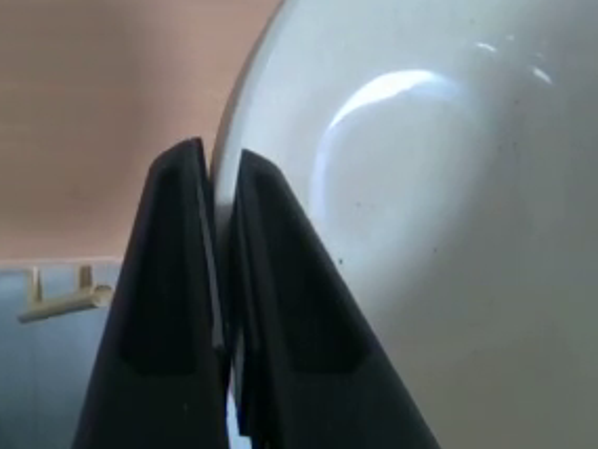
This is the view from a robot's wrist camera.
1. How far would I have to move to get from the point at 5,229 to the point at 63,112 in a straight line? In cm, please.
4.3
2. Which is farther from the spot the photo was taken from, the point at 22,133 or the point at 202,112?
point at 202,112
3. Tell me which of the point at 72,366 and the point at 223,9 is more distant from the lens.
point at 72,366
4. What is the Euclidean distance between the point at 22,133 and the point at 72,366? In cm, please.
83.3
5. How much distance separates the camera from the point at 5,229? In cm, please.
18.7
